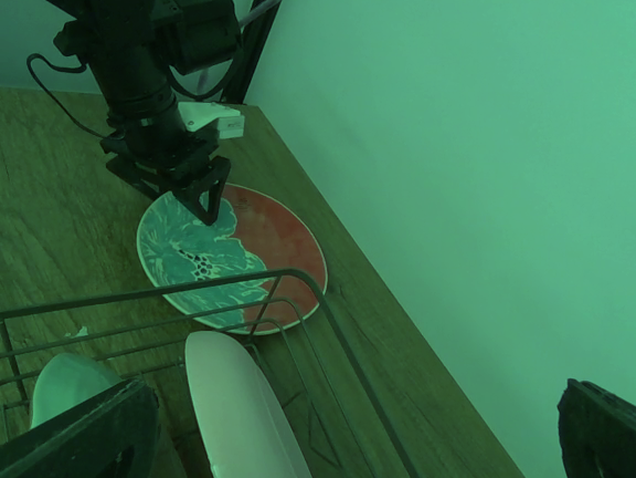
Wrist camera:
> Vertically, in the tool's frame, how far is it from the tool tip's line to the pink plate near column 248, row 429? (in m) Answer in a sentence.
To line the gripper up with the pink plate near column 248, row 429 in its own frame, it must move 0.104 m down.
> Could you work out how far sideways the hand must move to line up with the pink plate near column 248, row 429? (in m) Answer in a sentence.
Compared with the fingertips, the pink plate near column 248, row 429 sits off to the side by 0.055 m left.
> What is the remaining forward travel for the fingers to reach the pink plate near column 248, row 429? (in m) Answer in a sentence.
Counting only the direction the gripper points, the pink plate near column 248, row 429 is ahead of the jaw tips by 0.088 m.
